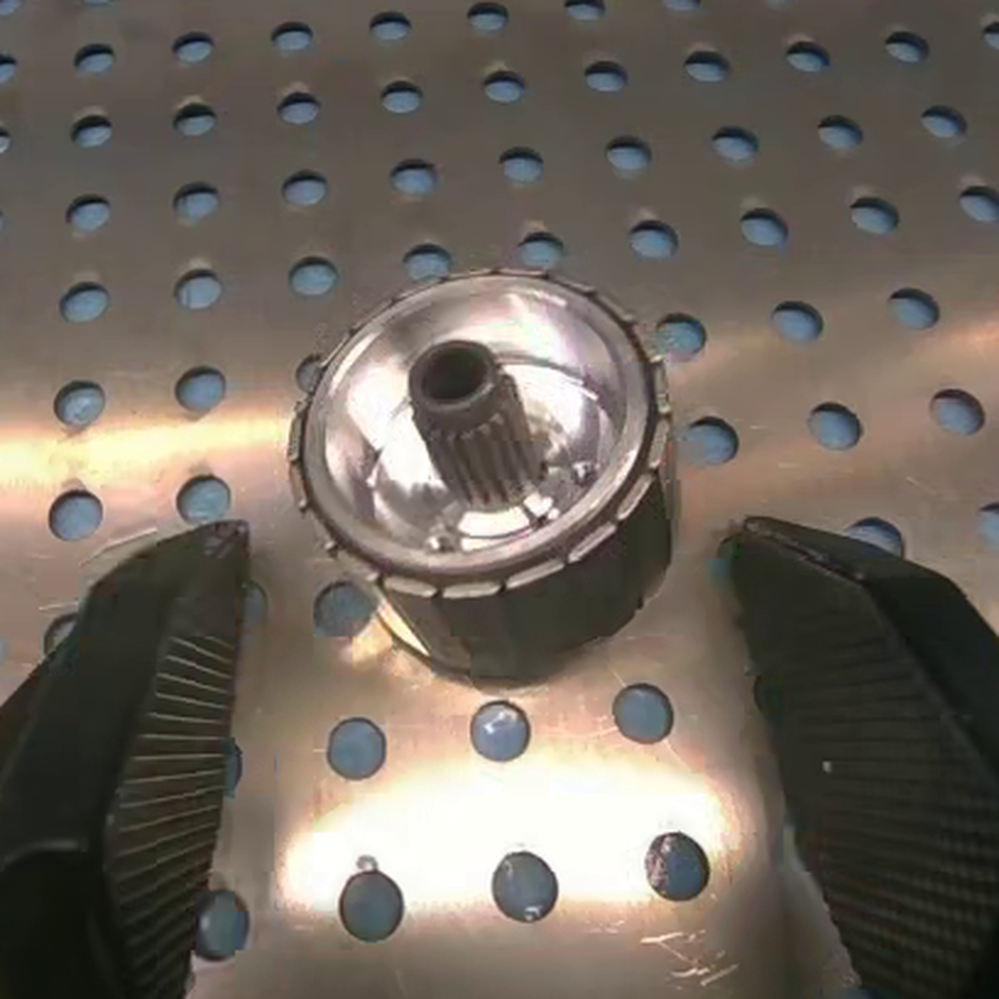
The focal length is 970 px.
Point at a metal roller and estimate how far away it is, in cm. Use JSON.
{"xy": [486, 468], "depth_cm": 9.0}
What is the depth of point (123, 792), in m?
0.06
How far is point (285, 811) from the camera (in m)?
0.10
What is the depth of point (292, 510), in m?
0.12
